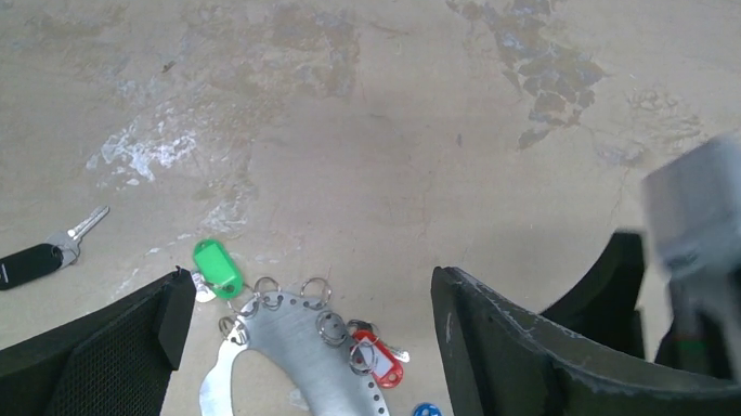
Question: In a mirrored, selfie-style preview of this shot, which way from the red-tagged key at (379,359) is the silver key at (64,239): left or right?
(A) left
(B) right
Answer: B

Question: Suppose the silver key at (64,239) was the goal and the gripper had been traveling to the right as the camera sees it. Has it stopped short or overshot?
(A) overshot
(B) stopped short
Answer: A

